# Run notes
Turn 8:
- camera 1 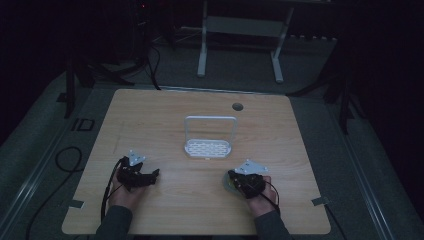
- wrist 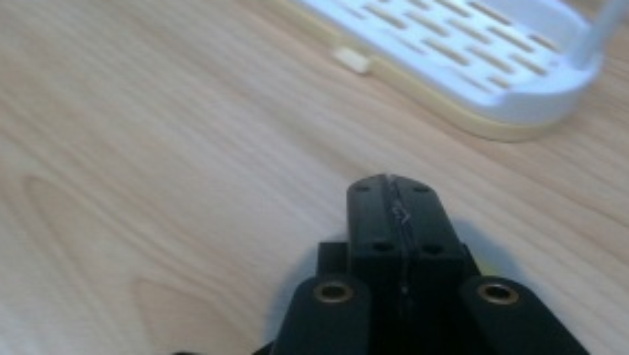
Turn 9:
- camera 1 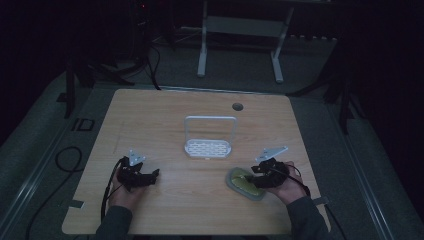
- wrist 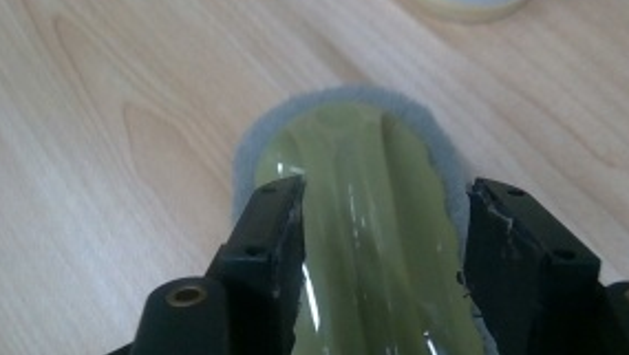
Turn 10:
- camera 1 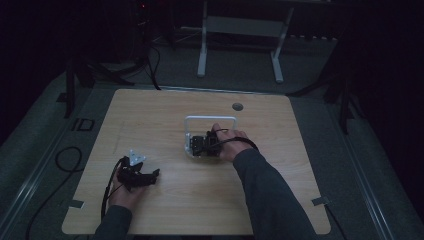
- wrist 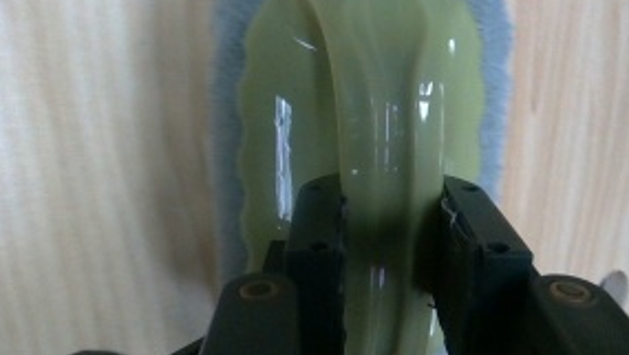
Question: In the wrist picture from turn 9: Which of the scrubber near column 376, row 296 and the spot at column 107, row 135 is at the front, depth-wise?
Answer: The scrubber near column 376, row 296.

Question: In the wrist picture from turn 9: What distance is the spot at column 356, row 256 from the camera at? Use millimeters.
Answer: Roughly 132 millimetres from the viewpoint.

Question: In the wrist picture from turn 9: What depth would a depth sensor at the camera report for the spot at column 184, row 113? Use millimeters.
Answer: 199 millimetres.

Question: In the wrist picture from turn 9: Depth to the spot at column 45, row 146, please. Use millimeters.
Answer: That's 198 millimetres.

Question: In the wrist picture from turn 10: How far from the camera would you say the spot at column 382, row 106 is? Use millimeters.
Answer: Roughly 88 millimetres.

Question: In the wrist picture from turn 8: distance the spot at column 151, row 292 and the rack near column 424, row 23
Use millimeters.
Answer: That's roughly 154 millimetres.

